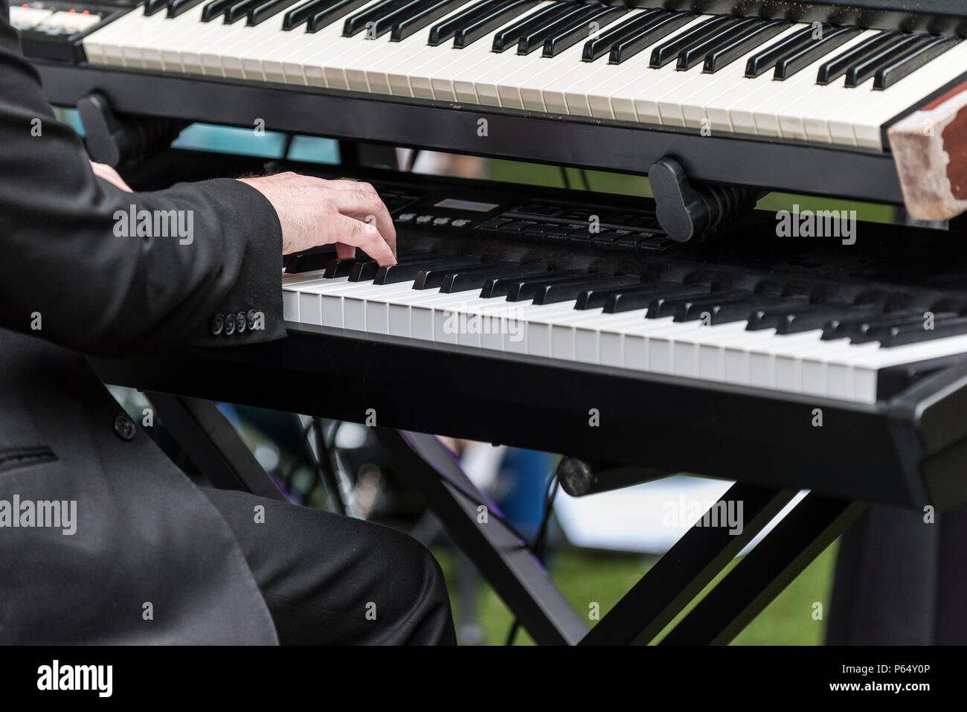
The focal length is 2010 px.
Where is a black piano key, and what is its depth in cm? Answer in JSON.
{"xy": [808, 318], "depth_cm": 141.8}
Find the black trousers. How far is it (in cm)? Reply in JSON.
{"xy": [338, 575], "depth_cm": 159.1}
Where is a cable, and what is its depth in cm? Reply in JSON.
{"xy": [538, 543], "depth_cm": 201.6}
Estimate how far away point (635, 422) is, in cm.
139.8
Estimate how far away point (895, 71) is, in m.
1.485
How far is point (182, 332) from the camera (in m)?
1.476
